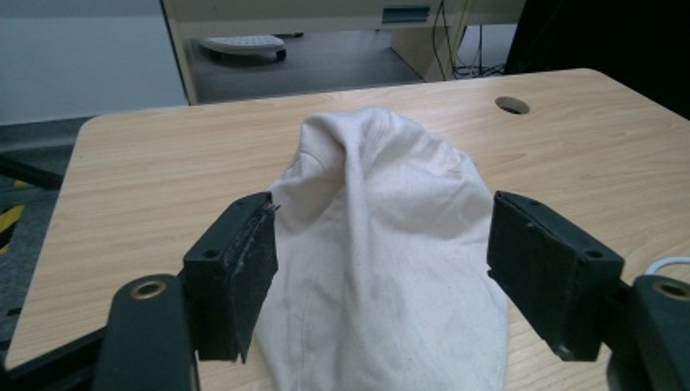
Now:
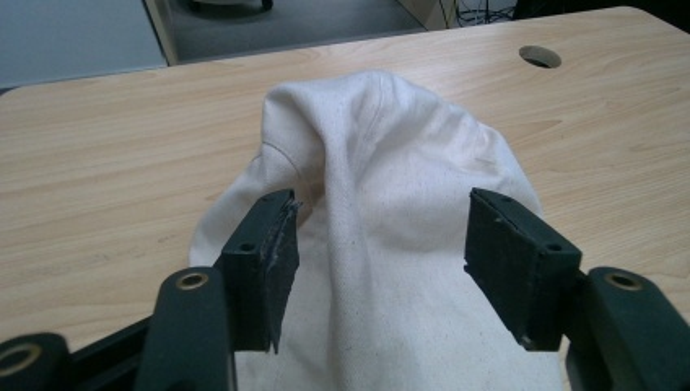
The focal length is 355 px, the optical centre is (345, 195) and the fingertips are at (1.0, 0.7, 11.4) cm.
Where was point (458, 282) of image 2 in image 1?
[435, 256]
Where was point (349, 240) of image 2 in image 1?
[359, 219]
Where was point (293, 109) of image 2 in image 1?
[323, 129]
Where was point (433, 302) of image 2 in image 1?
[415, 265]
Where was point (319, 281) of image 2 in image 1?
[336, 248]
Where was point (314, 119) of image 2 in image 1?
[338, 134]
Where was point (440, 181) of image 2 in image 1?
[421, 181]
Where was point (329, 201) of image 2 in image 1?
[348, 190]
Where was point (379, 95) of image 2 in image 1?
[380, 122]
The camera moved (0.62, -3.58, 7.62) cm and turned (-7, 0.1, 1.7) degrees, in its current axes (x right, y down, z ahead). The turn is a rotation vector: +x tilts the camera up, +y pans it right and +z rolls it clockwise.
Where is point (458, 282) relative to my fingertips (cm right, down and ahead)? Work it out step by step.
In image 1: (435, 256)
Lens distortion: small
Without the rotation = (435, 256) rotated by (7, -0.1, -1.7) degrees = (434, 209)
Shift in y = 209 - 282 = -73 px
Pixels from centre = 209 - 195 = 14 px
Depth = (focal length × move down - pixels from centre × move ahead) / shift = (355 × (-3.58) - 14 × 7.62) / (-73) = (-1270.9 - 106.68) / (-73) = -1377.58 / (-73) = 18.9 cm
Right of the camera = (x - centre x) × depth / focal length = (458 - 345) × 18.9 / 355 = 6.0 cm
Down from the camera = (y - centre y) × depth / focal length = (282 - 195) × 18.9 / 355 = 4.6 cm
From the fingertips = (right, down, depth) - fingertips = (6.0, 4.6, 18.9) - (1.0, 0.7, 11.4) = (5.0, 3.9, 7.5) cm
Would the fingertips close on that exact spot? no
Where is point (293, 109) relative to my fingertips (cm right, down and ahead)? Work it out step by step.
In image 1: (323, 129)
Lens distortion: small
Without the rotation = (323, 129) rotated by (7, -0.1, -1.7) degrees = (319, 84)
Shift in x = 319 - 293 = 26 px
Pixels from centre = 319 - 345 = -26 px
Depth = (focal length × move right - pixels from centre × move ahead) / shift = (355 × 0.62 - (-26) × 7.62) / 26 = (220.1 - (-198.12)) / 26 = 418.22 / 26 = 16.1 cm
Right of the camera = (x - centre x) × depth / focal length = (293 - 345) × 16.1 / 355 = -2.4 cm
Down from the camera = (y - centre y) × depth / focal length = (109 - 195) × 16.1 / 355 = -3.9 cm
From the fingertips = (right, down, depth) - fingertips = (-2.4, -3.9, 16.1) - (1.0, 0.7, 11.4) = (-3.4, -4.6, 4.7) cm
Would the fingertips close on that exact spot? no
